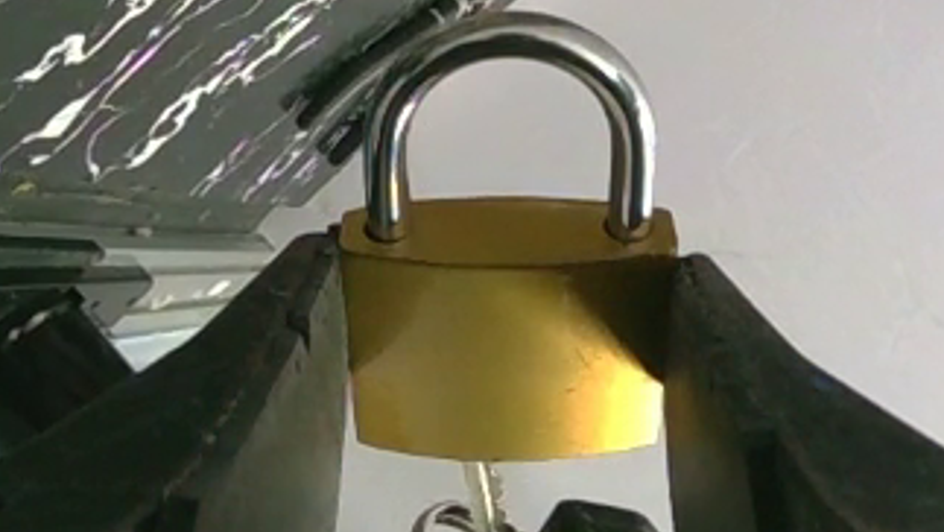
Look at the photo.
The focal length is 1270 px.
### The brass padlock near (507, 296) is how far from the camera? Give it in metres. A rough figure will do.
I'd say 0.14 metres.

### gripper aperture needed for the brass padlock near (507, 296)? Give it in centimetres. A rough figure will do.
About 4 centimetres, judging by the image.

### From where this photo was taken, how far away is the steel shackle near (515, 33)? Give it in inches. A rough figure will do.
The camera is 5 inches from the steel shackle near (515, 33).

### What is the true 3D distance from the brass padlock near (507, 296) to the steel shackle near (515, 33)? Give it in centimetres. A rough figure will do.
I get 3 centimetres.

